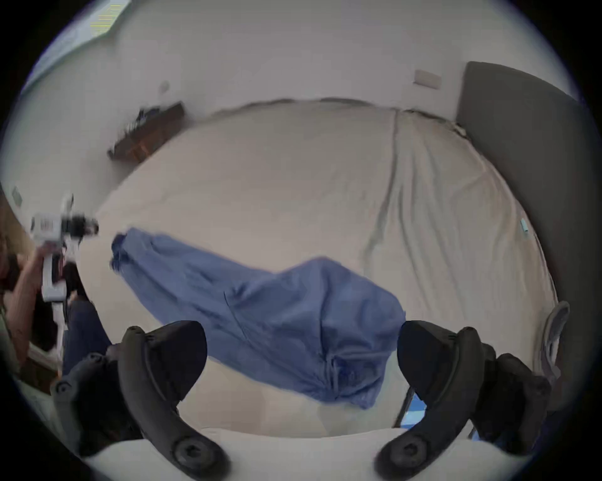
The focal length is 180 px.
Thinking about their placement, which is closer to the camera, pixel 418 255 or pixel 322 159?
pixel 418 255

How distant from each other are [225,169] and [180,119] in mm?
1488

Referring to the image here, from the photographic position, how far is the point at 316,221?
1.115 ft

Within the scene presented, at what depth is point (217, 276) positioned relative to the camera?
286 millimetres

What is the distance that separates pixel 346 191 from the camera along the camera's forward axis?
1.254ft

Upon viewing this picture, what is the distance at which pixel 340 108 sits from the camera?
87.4 centimetres

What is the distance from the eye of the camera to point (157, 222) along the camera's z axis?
1.342ft

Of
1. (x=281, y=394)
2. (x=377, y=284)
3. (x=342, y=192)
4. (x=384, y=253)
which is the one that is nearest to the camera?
(x=281, y=394)

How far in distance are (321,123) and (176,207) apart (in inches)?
26.78

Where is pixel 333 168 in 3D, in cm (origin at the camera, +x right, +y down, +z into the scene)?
(8.7, -19.2, 44.4)

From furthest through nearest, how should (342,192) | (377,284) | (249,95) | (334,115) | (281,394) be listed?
(249,95), (334,115), (342,192), (377,284), (281,394)

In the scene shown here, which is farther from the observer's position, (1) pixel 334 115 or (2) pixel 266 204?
(1) pixel 334 115

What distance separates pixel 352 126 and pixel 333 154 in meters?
0.312

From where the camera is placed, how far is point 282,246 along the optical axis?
0.314 metres

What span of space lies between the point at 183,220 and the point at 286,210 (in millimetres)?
271

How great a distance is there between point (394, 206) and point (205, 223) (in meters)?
0.423

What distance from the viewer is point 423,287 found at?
238 mm

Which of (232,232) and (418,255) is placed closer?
(418,255)

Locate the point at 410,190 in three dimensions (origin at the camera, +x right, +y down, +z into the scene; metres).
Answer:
(0.264, -0.121, 0.368)

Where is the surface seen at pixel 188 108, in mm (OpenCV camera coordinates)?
(-1078, -1279, 1178)

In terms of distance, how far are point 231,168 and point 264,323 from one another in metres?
0.484

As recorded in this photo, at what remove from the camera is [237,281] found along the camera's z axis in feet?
0.898

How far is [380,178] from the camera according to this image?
0.402 meters
